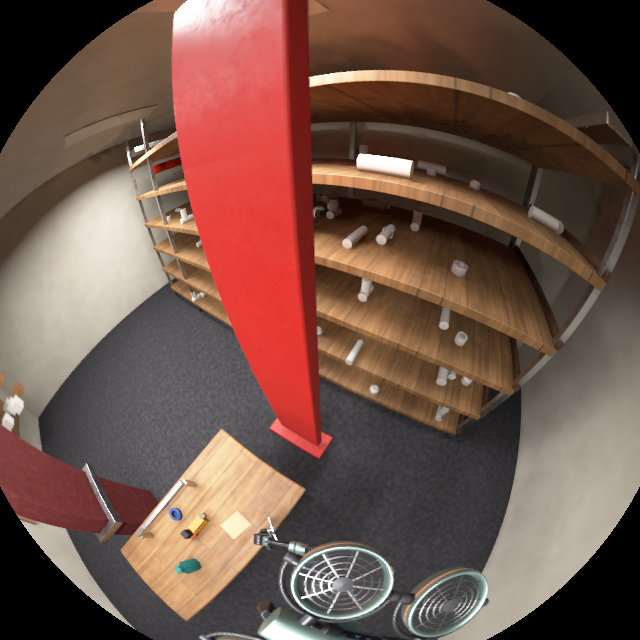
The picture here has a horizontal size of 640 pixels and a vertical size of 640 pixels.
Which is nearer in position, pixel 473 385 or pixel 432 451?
pixel 473 385

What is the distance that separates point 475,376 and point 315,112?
7.734ft

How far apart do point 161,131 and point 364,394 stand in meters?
5.663

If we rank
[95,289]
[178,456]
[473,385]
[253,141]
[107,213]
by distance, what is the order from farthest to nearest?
[95,289]
[107,213]
[178,456]
[473,385]
[253,141]

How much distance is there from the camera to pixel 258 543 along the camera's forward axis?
61.7 centimetres

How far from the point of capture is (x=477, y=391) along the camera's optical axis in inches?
59.99

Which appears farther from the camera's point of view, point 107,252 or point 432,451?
point 107,252

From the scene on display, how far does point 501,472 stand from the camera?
1403 mm

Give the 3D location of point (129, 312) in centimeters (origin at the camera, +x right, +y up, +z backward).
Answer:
(-406.0, 16.0, -338.0)

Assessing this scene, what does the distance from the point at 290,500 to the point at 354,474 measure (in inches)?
36.29

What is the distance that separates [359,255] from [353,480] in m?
1.952

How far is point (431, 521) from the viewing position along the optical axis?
123.5cm

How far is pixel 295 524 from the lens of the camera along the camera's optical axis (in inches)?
52.69

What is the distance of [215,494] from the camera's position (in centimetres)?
99.2

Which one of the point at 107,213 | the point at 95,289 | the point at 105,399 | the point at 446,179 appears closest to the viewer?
the point at 446,179

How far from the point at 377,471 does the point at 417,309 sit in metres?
1.567

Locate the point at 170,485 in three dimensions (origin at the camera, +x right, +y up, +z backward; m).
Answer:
(-1.598, -1.769, -1.445)

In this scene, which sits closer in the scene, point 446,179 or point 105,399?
point 446,179

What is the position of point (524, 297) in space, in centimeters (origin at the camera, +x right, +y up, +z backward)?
(140.4, 15.4, -101.8)

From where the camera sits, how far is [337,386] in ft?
7.886

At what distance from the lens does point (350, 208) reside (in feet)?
6.645

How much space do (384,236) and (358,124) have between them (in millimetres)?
2019

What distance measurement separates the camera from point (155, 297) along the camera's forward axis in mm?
3713
